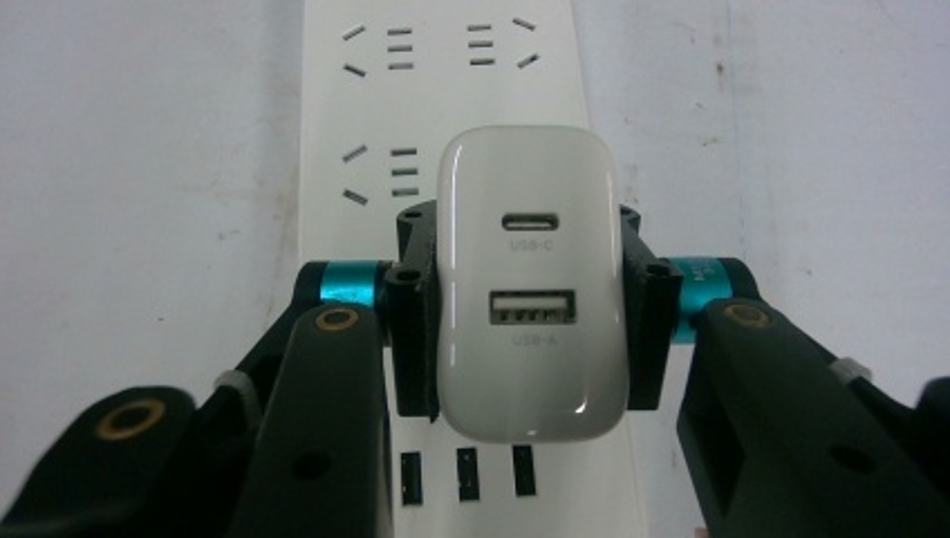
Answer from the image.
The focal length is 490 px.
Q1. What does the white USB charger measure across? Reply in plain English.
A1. 3.2 cm or so.

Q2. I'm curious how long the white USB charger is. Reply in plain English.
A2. 5.9 cm or so.

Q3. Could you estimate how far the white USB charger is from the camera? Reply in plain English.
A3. 8.8 cm from the camera.

